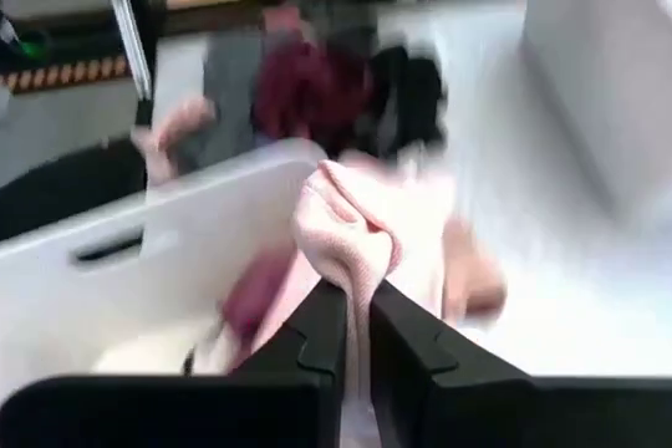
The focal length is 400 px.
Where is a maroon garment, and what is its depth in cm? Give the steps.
Location: (315, 80)
Edges: (257, 78), (362, 109)
Size in pixels = √((362 − 257)² + (109 − 78)²) = 109 px
Actual size ≈ 12.6 cm
Depth = focal length × actual size / size in pixels = 400 × 12.6 / 109 = 46.2 cm
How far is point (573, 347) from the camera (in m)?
0.410
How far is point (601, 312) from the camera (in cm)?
42.2
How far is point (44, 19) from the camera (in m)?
0.670
